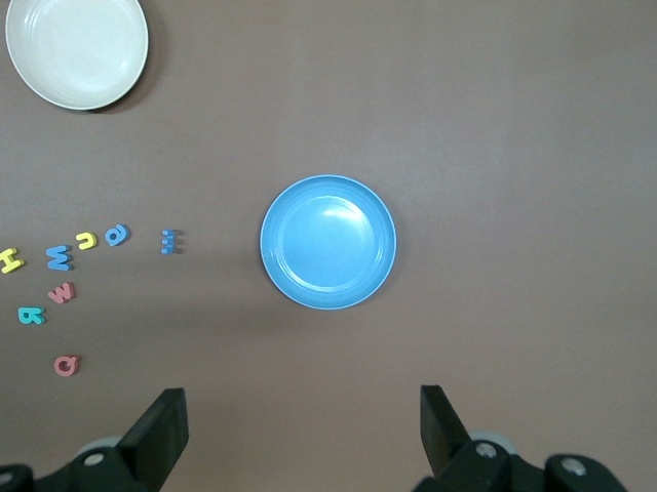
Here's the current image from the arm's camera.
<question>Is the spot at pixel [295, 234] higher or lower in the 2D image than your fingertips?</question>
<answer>Higher.</answer>
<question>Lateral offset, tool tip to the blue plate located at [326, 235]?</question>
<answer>Right: 0.009 m.</answer>
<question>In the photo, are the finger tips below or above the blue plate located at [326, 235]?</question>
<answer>Below.</answer>
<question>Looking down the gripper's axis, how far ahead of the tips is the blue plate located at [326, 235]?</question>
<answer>About 0.438 m.</answer>
